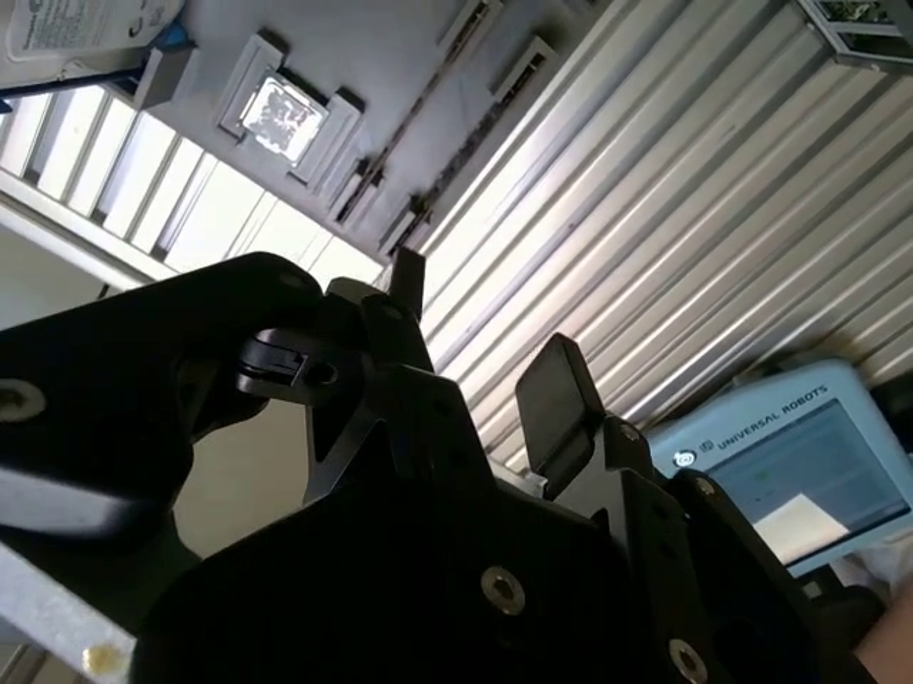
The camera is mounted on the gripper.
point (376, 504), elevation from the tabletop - 28.4 cm
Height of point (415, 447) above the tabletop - 27.8 cm
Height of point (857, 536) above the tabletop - 3.5 cm
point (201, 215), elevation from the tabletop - 0.0 cm
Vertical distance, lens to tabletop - 33.7 cm
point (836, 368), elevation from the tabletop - 3.4 cm
